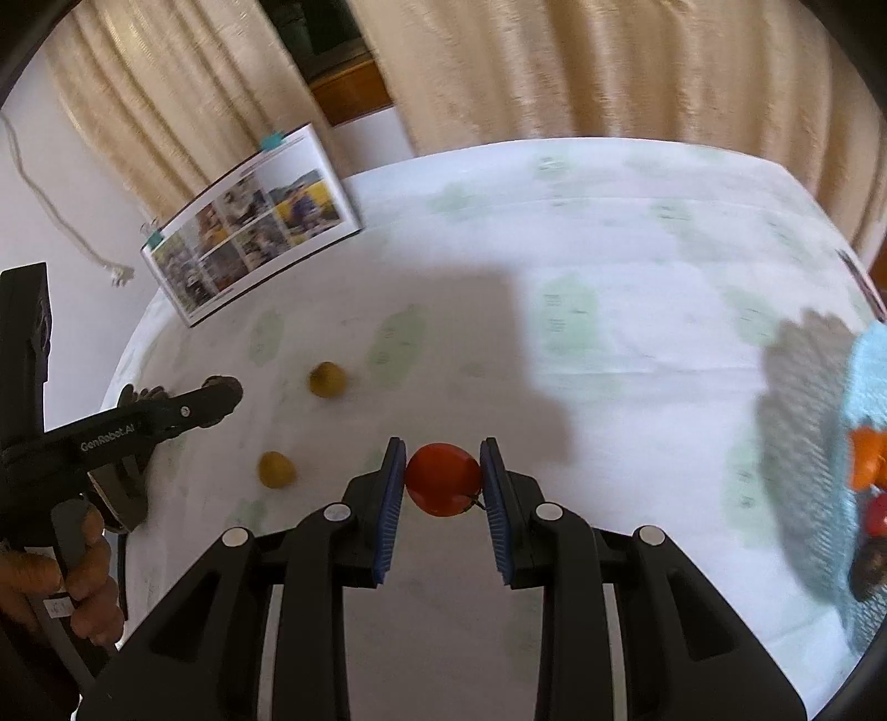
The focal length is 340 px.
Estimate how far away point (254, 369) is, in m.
0.292
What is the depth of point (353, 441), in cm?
21.6
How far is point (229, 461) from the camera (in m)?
0.241
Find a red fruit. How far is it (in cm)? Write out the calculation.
Position in the image: (442, 479)
Opposite edges: (410, 458), (473, 500)
Apparent size = sqrt((473 - 410)^2 + (500 - 458)^2) = 76 px
Real size: about 2.7 cm
Depth = focal length * real size / apparent size = 340 * 2.7 / 76 = 12.1 cm
